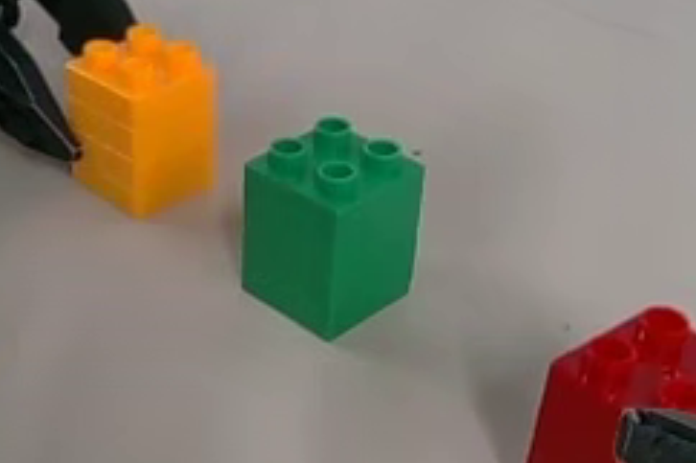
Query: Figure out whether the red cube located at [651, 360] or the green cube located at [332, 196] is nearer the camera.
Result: the red cube
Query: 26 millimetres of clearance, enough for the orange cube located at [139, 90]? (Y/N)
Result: N
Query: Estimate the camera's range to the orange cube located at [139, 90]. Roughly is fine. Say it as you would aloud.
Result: three hundred eight millimetres
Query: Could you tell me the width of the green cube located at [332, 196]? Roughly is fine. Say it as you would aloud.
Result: forty-two millimetres
